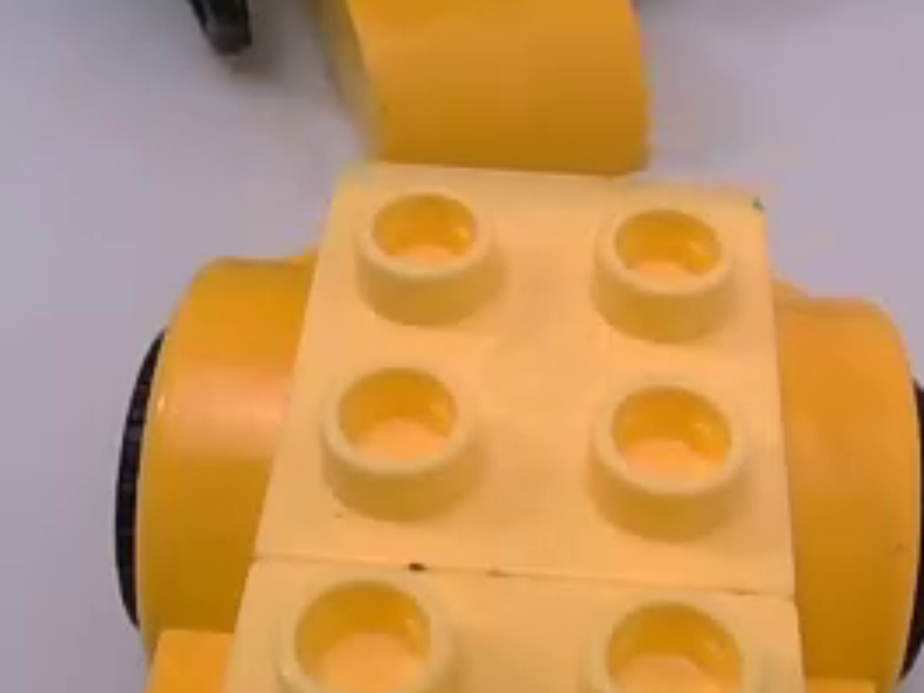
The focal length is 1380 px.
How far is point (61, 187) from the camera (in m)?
0.16
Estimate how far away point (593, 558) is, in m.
0.08
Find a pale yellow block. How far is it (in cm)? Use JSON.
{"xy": [498, 316], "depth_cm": 9.0}
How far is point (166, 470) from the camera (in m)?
0.09
